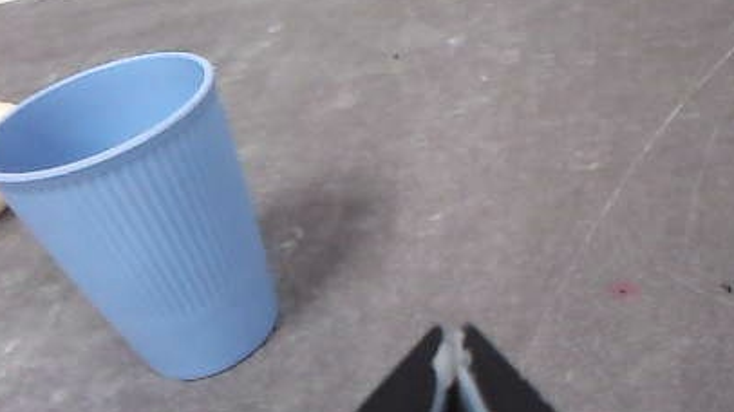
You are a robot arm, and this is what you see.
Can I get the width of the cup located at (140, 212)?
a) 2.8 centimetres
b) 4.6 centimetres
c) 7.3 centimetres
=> c
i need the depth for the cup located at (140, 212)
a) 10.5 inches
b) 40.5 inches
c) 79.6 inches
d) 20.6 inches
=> a
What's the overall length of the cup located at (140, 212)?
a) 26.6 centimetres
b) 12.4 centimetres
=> b
